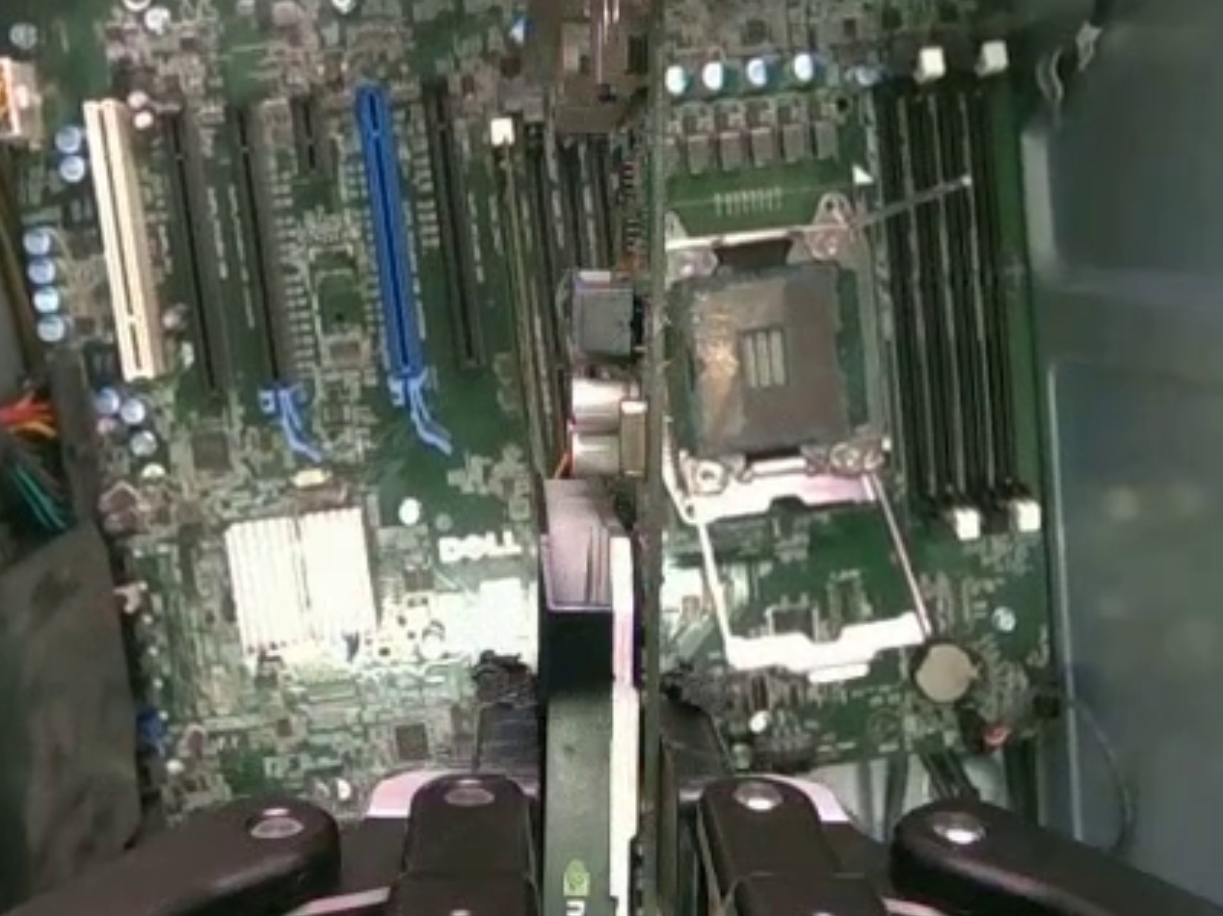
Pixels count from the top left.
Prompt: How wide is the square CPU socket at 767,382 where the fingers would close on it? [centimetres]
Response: Maybe 5.0 centimetres.

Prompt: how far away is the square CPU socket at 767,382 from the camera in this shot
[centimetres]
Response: Its depth is about 37.4 centimetres.

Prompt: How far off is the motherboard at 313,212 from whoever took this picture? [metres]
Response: Estimated at 0.363 metres.

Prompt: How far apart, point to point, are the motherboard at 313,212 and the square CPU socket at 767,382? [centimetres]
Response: approx 15.7 centimetres

